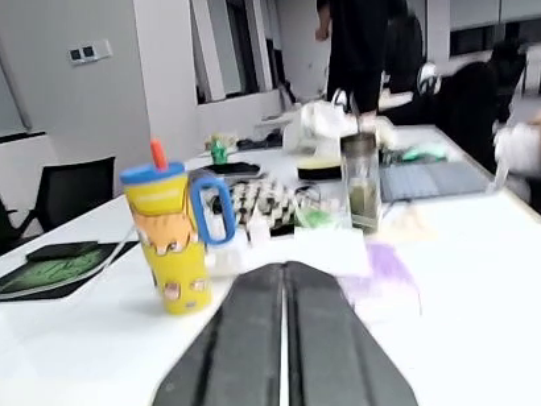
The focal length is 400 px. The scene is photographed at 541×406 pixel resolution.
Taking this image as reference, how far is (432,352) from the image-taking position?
0.40 metres

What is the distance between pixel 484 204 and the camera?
30.80 inches

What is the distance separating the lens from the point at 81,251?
0.91m

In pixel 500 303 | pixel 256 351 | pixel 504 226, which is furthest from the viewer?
pixel 504 226

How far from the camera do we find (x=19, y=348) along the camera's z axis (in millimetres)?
542

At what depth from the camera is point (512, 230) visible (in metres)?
0.65

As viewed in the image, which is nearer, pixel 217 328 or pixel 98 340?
pixel 217 328

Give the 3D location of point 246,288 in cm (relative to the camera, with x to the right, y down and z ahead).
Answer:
(-0.5, 1.7, 8.0)

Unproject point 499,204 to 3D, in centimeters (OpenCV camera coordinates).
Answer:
(43.7, 0.5, 76.9)

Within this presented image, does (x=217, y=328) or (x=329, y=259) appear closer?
(x=217, y=328)

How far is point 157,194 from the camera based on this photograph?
1.666 feet

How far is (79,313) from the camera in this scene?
0.62m

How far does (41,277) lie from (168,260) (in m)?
0.43

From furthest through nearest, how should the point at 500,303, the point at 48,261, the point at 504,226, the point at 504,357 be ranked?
the point at 48,261 > the point at 504,226 > the point at 500,303 > the point at 504,357

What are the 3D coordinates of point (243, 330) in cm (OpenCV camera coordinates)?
(-0.5, 2.2, 6.8)

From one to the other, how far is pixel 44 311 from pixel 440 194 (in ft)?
2.62

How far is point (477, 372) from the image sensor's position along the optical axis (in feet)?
1.18

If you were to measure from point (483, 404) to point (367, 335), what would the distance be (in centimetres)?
33.9

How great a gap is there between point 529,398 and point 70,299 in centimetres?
66.9

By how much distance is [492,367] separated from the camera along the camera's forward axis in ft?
1.19

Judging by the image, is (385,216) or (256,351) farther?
(385,216)

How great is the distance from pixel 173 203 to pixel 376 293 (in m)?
0.28

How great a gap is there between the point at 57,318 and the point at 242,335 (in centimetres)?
65.6
